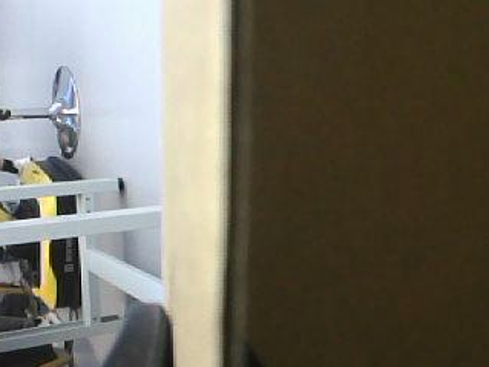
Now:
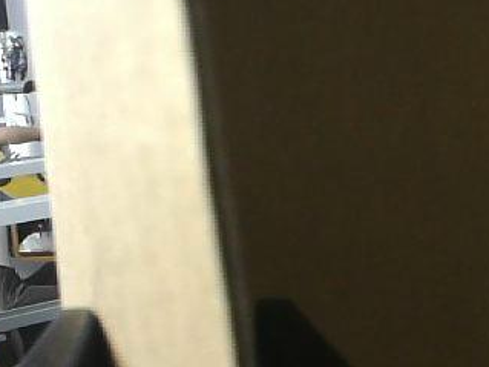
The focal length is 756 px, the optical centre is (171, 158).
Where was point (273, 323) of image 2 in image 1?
on the gripper
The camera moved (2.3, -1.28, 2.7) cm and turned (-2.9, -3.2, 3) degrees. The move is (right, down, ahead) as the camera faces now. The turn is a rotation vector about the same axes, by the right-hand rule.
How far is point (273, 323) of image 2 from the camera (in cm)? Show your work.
In image 1: it moves with the camera, so can't triangulate
Estimated depth ≈ 10.6 cm
